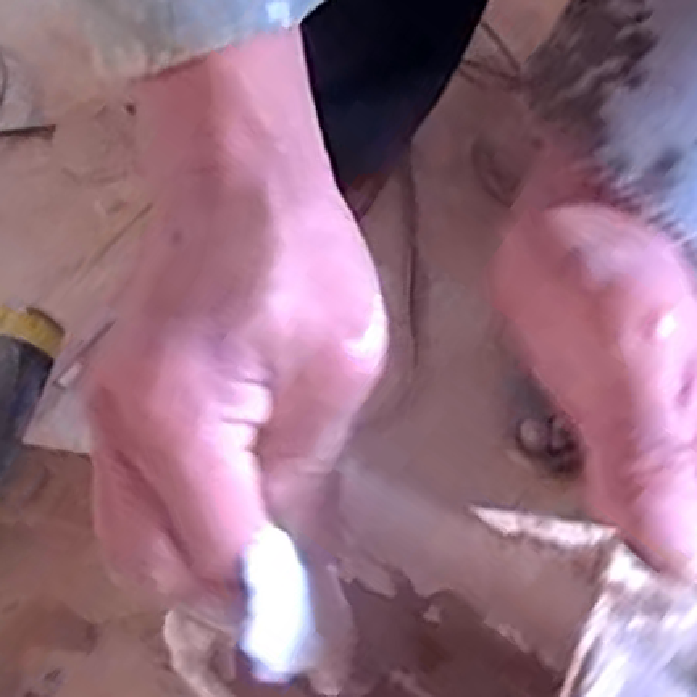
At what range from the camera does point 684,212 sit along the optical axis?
293mm

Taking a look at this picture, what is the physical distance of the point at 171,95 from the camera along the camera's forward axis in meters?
1.248

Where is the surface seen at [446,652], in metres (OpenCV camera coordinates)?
(0.037, 0.115, 0.398)

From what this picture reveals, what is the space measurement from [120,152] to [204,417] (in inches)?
40.11

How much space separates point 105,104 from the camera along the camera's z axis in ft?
4.028

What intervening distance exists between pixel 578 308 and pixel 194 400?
0.324ft

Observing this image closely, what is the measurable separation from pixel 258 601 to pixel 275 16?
0.524 ft

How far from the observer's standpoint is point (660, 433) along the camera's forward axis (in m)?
0.258

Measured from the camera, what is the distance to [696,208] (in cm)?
29.3

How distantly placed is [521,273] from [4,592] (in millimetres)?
240

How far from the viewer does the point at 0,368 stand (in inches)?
16.13

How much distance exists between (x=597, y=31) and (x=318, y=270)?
0.102 meters

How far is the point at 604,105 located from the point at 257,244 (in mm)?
100

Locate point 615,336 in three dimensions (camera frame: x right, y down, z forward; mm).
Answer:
(64, -2, 263)

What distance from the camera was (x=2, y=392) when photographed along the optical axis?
1.337ft

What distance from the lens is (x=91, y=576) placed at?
40.6 centimetres

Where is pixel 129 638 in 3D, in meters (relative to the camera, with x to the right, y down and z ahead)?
(-0.085, 0.112, 0.399)

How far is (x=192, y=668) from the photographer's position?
1.079ft
